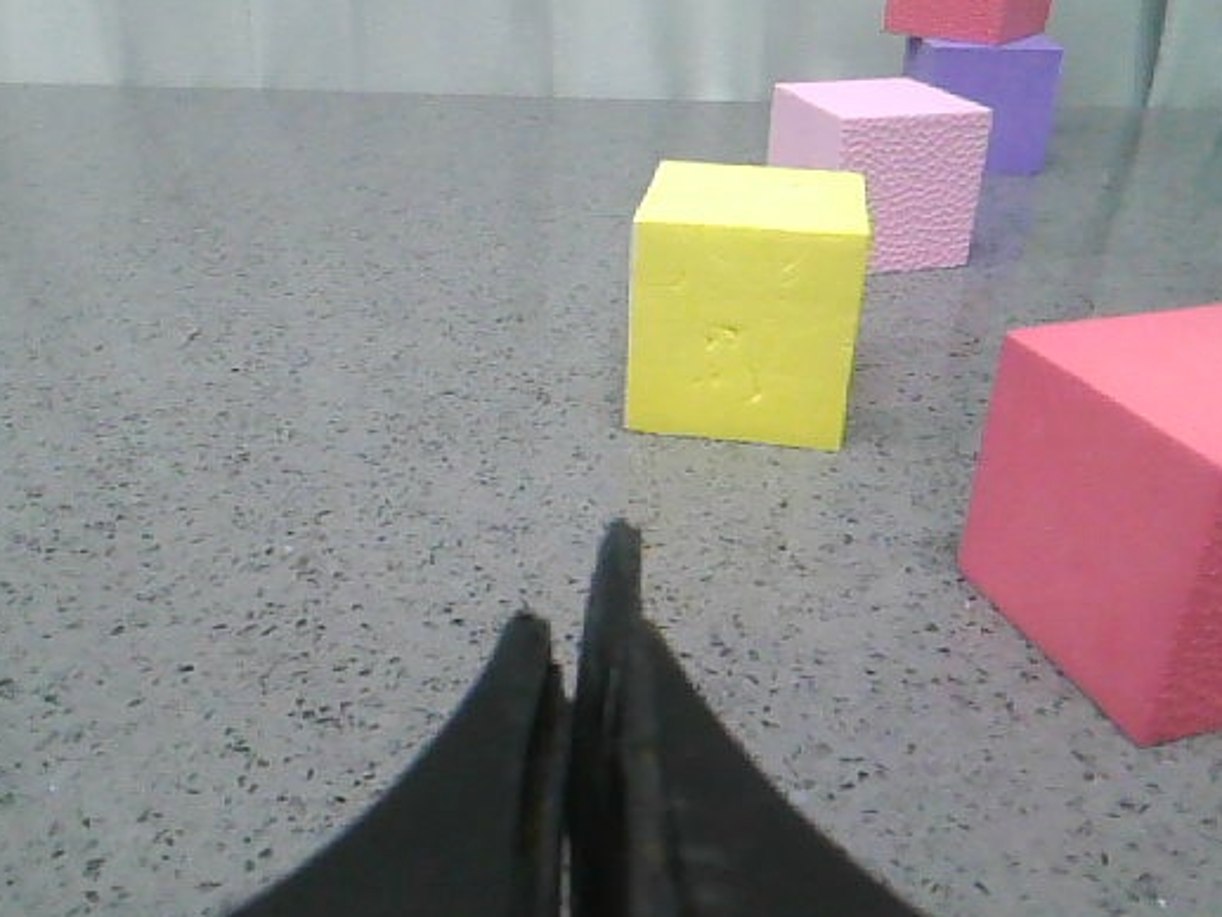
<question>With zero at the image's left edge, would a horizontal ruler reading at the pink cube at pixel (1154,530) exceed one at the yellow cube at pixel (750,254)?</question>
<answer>yes</answer>
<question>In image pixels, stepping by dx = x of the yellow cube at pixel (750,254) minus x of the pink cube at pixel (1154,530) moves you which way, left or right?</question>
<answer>left</answer>
